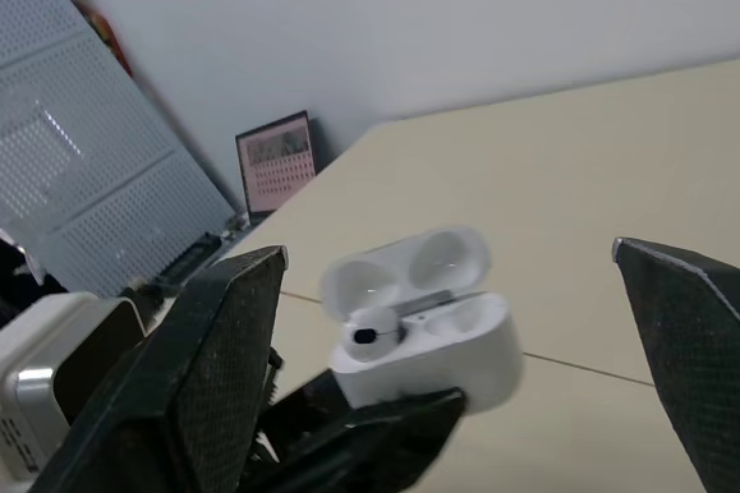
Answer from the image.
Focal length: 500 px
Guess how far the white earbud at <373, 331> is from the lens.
About 0.14 m.
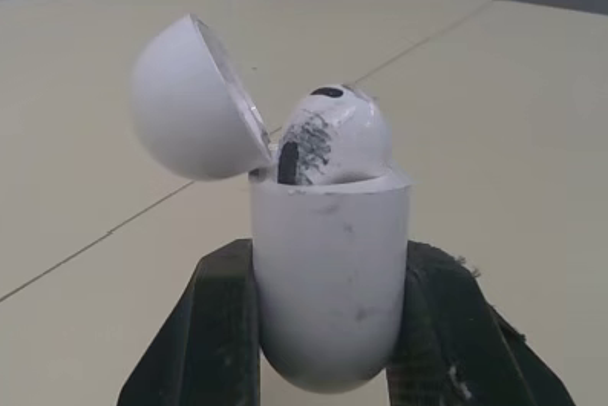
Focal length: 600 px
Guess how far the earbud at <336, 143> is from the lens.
About 0.07 m.
